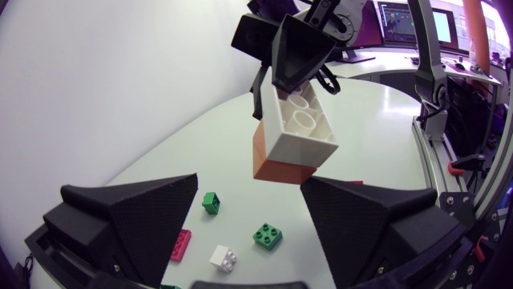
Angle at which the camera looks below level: 31 deg
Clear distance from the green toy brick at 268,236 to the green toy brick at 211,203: 3.9 inches
